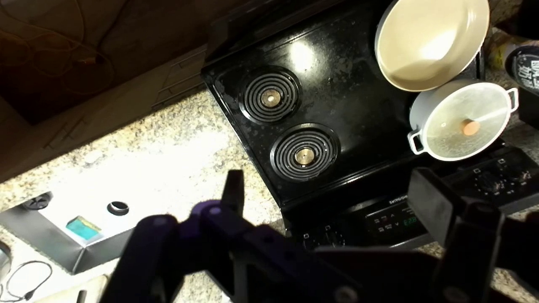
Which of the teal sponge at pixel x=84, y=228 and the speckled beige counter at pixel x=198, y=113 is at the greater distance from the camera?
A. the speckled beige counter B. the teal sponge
B.
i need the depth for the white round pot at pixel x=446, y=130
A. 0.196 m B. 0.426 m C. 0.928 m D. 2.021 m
C.
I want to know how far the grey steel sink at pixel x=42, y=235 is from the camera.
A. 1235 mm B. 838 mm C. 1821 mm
A.
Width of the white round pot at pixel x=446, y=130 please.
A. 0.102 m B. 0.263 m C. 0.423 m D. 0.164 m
B.
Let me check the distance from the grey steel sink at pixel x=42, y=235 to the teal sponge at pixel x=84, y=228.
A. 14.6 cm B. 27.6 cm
A.
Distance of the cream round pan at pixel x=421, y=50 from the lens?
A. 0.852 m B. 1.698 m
A.
